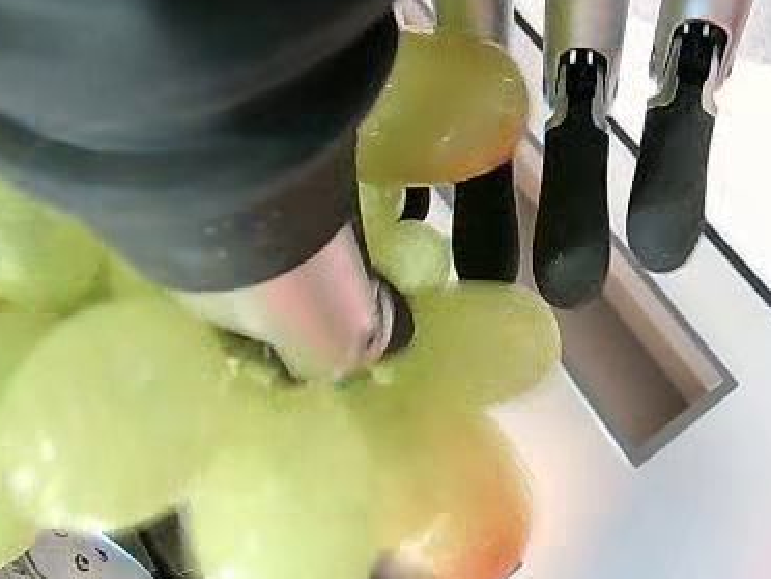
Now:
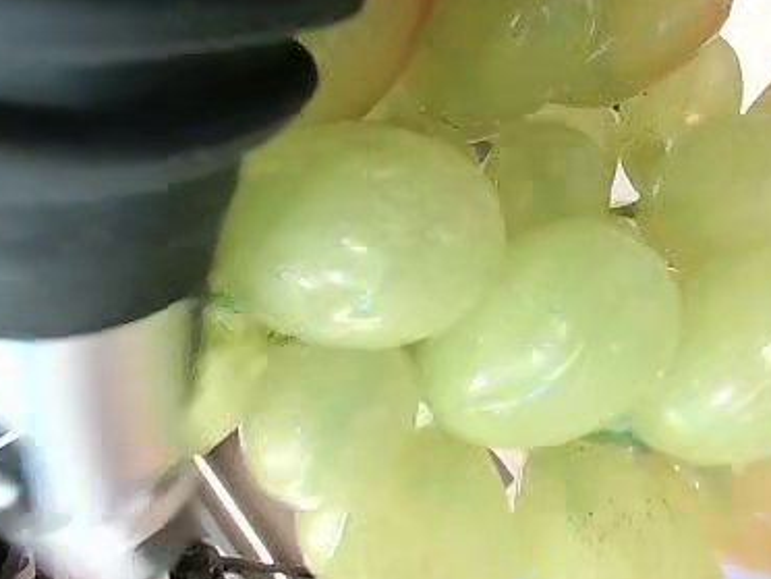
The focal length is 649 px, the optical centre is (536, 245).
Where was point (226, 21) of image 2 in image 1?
on the gripper
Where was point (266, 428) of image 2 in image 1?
moved
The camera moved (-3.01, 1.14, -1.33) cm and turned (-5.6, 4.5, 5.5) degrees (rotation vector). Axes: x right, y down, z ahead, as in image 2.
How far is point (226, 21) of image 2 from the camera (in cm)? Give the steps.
In image 1: it moves with the camera, so can't triangulate
Depth: about 5.1 cm
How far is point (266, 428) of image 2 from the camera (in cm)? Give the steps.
In image 1: it moved, so can't triangulate
Depth: about 8.1 cm
